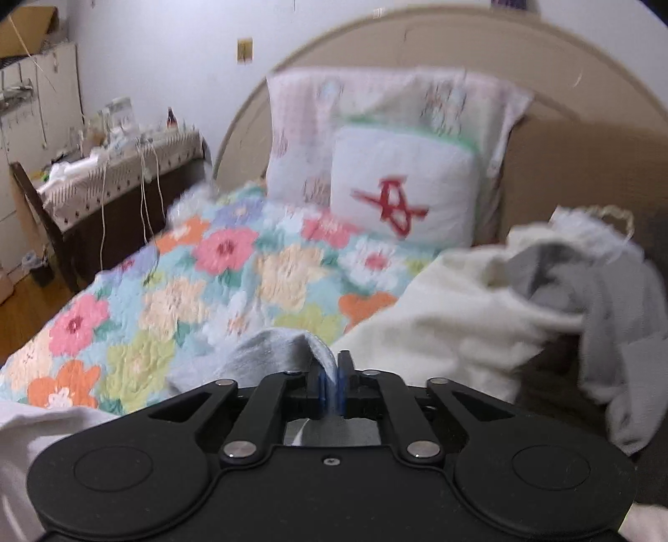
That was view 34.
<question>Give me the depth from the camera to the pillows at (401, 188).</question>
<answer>59.1 cm</answer>
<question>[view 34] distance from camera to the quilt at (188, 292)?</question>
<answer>55.0 cm</answer>
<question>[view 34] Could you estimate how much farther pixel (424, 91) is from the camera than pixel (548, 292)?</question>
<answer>24.4 cm</answer>
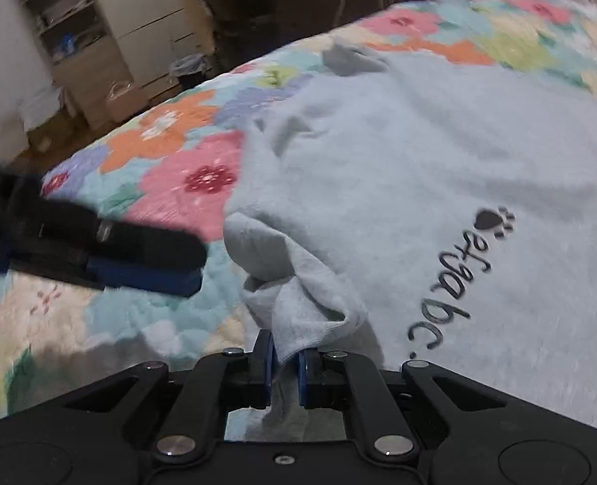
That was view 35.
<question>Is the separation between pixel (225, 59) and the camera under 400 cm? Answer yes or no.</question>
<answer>yes</answer>
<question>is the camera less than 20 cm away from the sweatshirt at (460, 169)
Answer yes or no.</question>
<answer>no</answer>
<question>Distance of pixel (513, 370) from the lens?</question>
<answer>14.8 cm</answer>
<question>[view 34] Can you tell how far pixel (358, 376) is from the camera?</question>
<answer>9.9 cm</answer>
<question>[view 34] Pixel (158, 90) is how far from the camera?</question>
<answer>110.6 cm</answer>
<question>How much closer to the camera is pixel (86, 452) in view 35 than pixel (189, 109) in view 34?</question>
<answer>103.5 cm</answer>
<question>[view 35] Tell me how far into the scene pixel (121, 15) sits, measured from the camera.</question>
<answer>212.5 cm</answer>
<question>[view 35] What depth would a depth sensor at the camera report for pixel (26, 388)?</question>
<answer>19.7 cm</answer>
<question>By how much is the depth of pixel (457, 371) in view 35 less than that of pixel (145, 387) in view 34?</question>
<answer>23.3 cm</answer>
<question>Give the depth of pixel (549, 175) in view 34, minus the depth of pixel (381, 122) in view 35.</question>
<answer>13.5 cm</answer>
